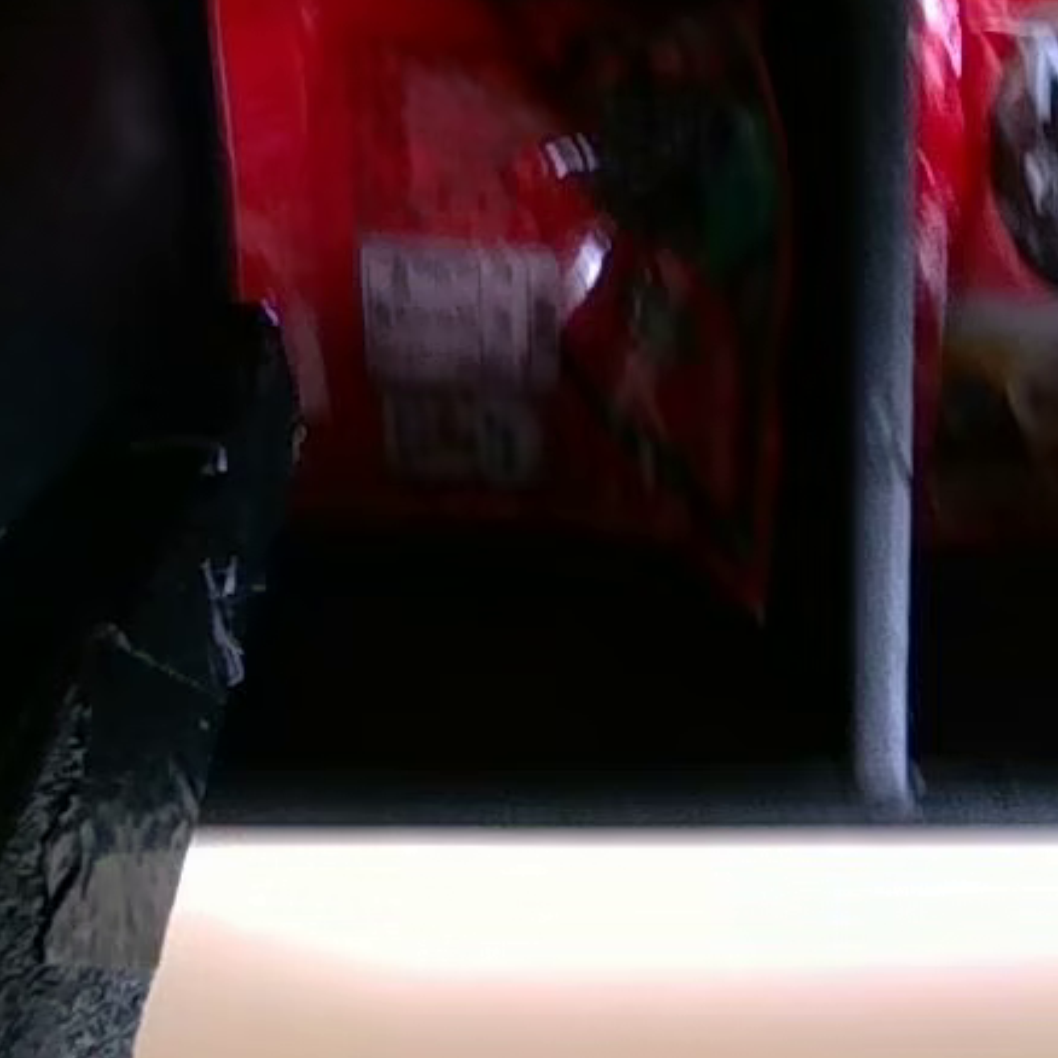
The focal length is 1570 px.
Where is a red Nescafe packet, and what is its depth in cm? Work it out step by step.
Location: (501, 143)
Edge pixels: (240, 261), (785, 300)
Span in the image = sqrt((785 - 240)^2 + (300 - 261)^2) = 546 px
True span ≈ 6.1 cm
Distance from the camera = focal length * true span / span in the image = 1570 * 6.1 / 546 = 17.5 cm
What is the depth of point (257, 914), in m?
0.37
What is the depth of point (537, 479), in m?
0.18
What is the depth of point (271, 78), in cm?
16.7
